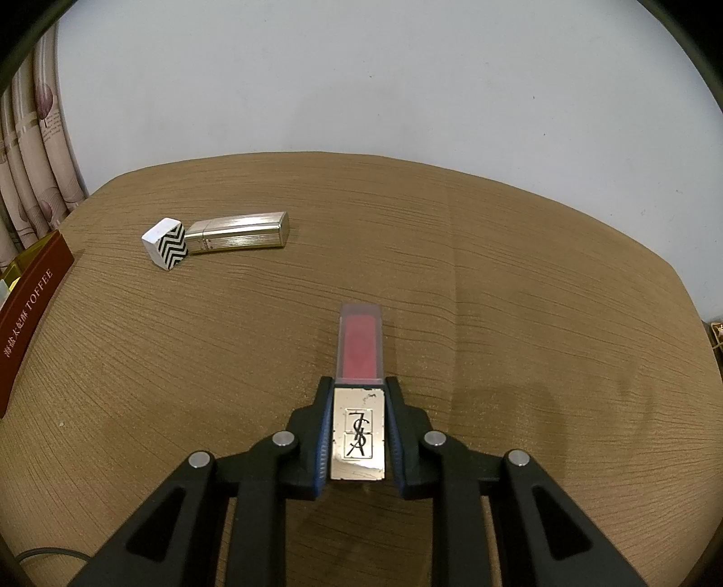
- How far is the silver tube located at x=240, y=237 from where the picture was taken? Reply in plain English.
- I'd say 0.186 m.
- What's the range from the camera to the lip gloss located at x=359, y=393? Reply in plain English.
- Looks like 0.101 m.
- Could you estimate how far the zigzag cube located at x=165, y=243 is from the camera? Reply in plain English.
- Approximately 0.171 m.
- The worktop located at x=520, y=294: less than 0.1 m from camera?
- no
